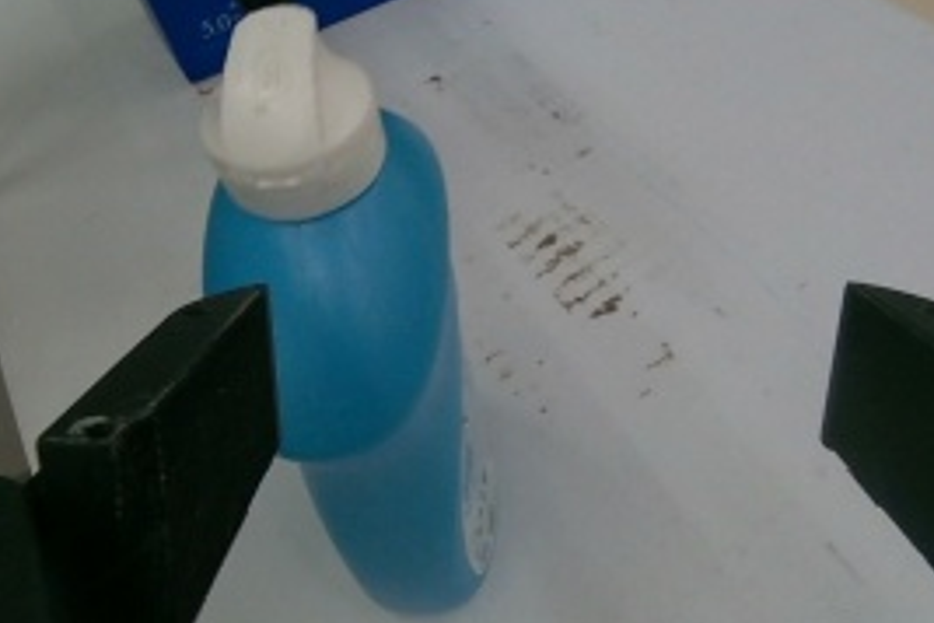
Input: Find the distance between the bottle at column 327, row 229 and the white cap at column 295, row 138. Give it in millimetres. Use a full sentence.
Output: The straight-line distance between the bottle at column 327, row 229 and the white cap at column 295, row 138 is 19 mm.
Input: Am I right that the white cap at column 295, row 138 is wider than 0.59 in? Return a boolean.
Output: true
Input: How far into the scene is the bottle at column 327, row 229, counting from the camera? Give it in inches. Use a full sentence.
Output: The bottle at column 327, row 229 lies at roughly 5.5 in from the camera.
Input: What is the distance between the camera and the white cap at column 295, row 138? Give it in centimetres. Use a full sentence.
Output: The camera is separated from the white cap at column 295, row 138 by 13.0 cm.
